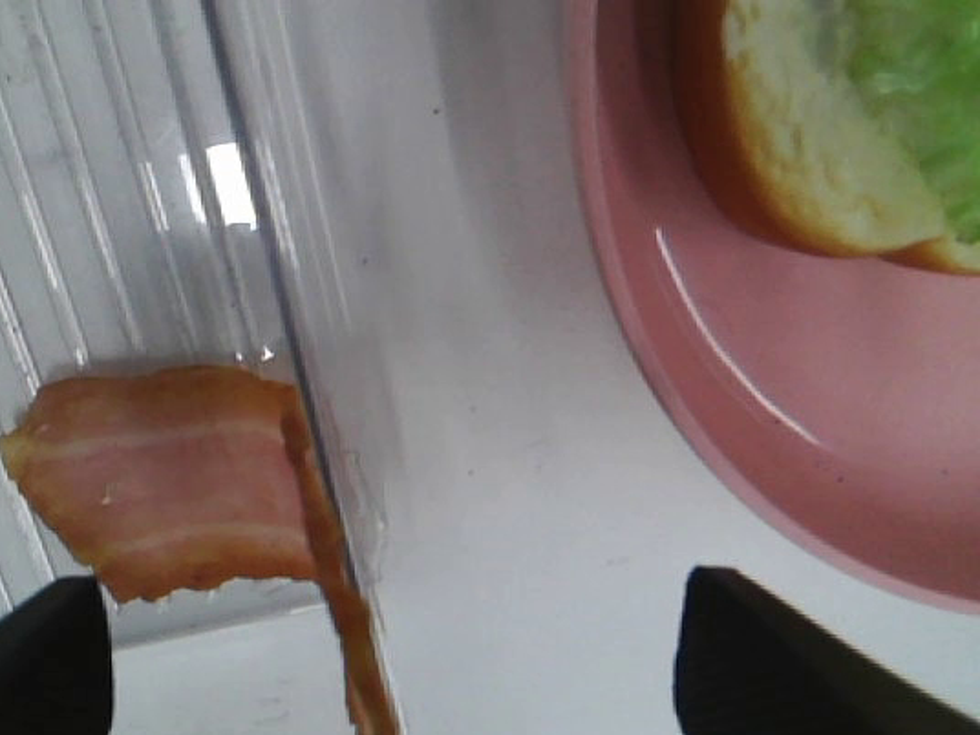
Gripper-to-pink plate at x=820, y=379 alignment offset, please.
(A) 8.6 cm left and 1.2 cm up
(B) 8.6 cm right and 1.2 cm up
B
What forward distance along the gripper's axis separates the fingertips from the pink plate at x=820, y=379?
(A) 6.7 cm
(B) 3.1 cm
A
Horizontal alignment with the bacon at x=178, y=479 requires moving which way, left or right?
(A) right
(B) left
B
